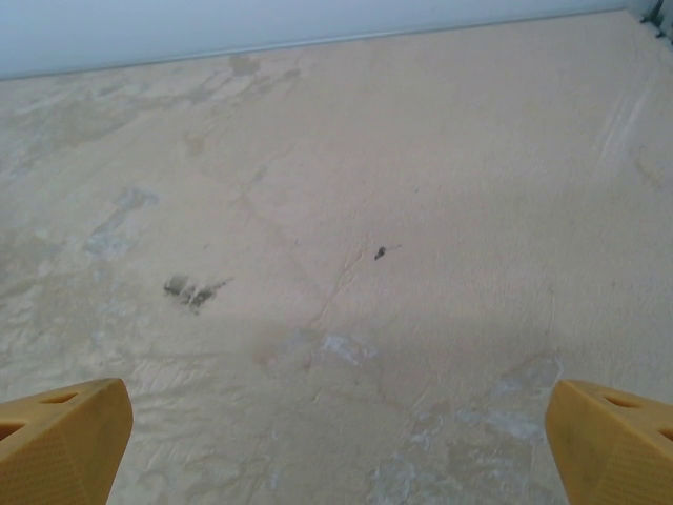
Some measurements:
Find the depth of point x=624, y=305.
A: 17.8 centimetres
B: 38.5 centimetres
C: 8.3 centimetres
D: 83.2 centimetres
=> A
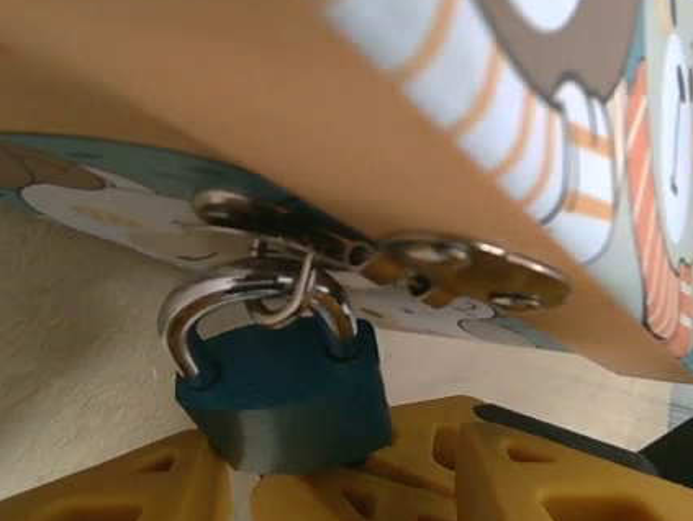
Find the depth of point x=33, y=492.
A: 7.4 centimetres
B: 53.4 centimetres
C: 14.3 centimetres
D: 27.6 centimetres
=> A
